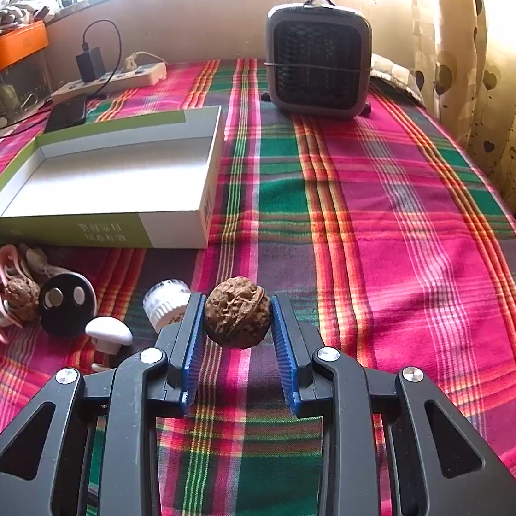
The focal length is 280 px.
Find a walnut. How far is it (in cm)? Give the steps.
Position in the image: (236, 308)
Edges: (237, 277), (237, 348)
Span in pixels = 348 - 277 = 71 px
Real span ≈ 2.9 cm
Depth = focal length × real span / span in pixels = 280 × 2.9 / 71 = 11.4 cm
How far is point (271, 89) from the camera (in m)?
0.30
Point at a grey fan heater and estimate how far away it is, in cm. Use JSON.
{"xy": [318, 48], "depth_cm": 24.3}
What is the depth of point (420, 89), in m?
0.40
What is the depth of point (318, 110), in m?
0.29
